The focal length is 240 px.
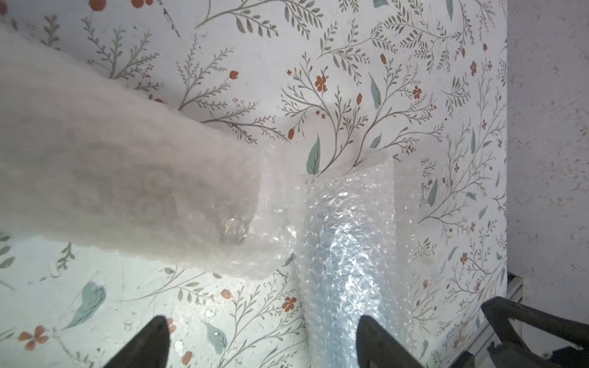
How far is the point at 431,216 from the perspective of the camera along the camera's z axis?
0.316m

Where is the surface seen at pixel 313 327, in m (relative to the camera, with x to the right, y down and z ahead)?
(0.015, 0.113, 0.199)

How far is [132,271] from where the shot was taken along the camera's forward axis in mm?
136

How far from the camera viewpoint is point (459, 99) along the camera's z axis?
327 millimetres

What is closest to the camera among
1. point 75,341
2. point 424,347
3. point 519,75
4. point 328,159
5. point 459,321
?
point 75,341

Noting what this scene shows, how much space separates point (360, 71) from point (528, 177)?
0.451 m

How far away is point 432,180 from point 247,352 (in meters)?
0.274

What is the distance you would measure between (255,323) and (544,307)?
2.043 ft

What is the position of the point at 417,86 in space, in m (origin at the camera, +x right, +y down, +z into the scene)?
(0.131, -0.098, 0.280)

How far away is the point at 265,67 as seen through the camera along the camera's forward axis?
177mm

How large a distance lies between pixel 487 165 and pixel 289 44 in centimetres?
35.6

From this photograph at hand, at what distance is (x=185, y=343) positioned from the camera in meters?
0.158

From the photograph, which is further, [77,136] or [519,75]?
[519,75]

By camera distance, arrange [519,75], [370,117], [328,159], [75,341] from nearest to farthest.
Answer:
1. [75,341]
2. [328,159]
3. [370,117]
4. [519,75]

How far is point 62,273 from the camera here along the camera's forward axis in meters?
0.117

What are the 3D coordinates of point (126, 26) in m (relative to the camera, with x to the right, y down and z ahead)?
(-0.096, -0.085, 0.128)

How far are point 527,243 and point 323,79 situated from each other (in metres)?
0.552

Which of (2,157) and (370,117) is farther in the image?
(370,117)

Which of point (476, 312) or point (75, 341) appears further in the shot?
point (476, 312)

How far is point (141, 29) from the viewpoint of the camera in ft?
0.433

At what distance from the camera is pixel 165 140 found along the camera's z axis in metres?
0.095

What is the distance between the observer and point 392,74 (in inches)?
10.09

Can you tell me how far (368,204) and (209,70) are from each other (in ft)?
0.466
